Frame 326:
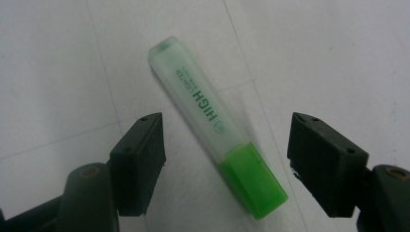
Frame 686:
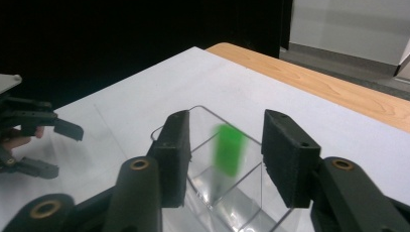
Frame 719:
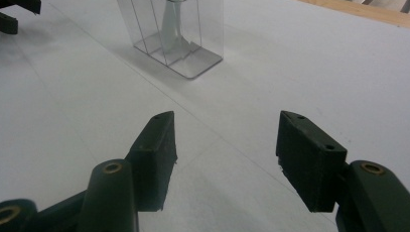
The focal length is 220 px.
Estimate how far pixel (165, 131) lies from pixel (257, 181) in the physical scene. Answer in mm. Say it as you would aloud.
One hundred six millimetres.
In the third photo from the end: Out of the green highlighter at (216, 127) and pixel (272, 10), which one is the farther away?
Pixel (272, 10).
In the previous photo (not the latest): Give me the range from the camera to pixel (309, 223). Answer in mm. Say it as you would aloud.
Two hundred fourteen millimetres.
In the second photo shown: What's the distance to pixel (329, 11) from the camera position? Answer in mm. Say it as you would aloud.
One thousand four hundred sixty-five millimetres.
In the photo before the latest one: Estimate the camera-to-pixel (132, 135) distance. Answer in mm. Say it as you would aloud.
Three hundred sixty-three millimetres.
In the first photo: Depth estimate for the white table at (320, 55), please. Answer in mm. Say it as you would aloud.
One hundred fifty millimetres.
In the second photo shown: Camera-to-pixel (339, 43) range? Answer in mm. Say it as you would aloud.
One thousand five hundred eleven millimetres.
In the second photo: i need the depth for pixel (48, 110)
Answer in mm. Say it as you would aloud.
Three hundred thirty-six millimetres.
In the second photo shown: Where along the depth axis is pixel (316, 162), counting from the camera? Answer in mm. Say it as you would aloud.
Seventy-three millimetres.
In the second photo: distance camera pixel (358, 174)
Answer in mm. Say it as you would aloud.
Sixty-three millimetres.
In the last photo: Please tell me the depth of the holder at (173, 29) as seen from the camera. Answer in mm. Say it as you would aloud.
Two hundred fourteen millimetres.
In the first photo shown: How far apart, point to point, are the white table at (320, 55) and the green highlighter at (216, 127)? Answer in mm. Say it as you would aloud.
Ninety-one millimetres.
